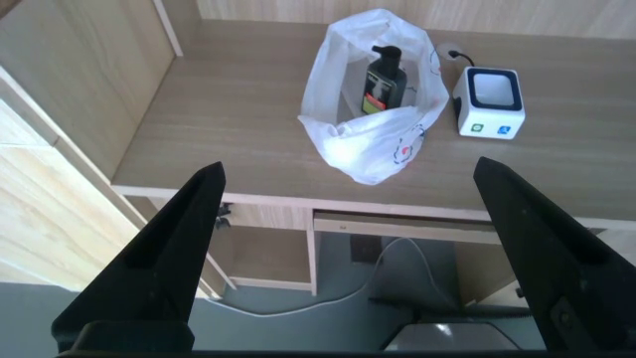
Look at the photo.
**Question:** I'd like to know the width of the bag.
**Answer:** Probably around 21 cm.

